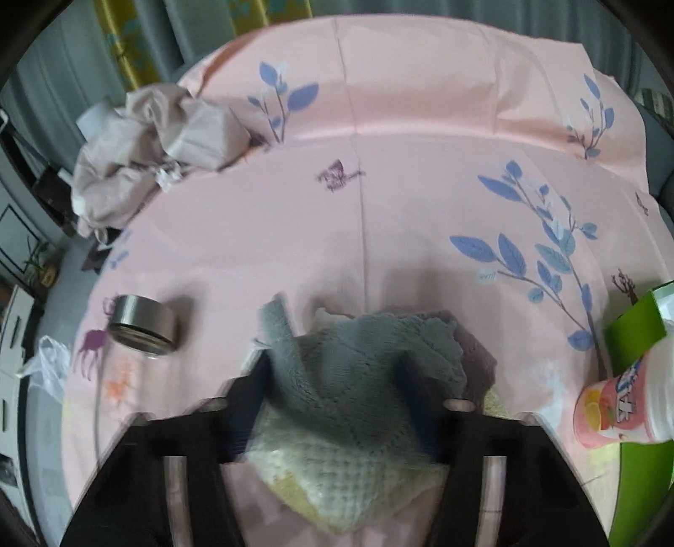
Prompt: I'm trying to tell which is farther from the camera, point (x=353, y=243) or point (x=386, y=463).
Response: point (x=353, y=243)

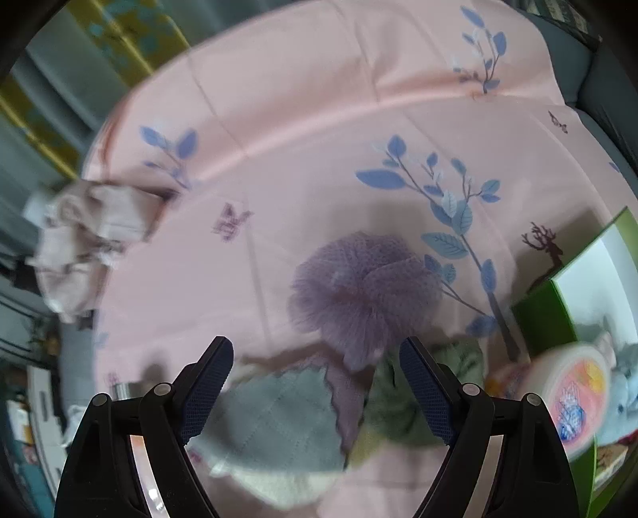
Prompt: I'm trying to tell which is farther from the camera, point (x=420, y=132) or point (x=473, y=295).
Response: point (x=420, y=132)

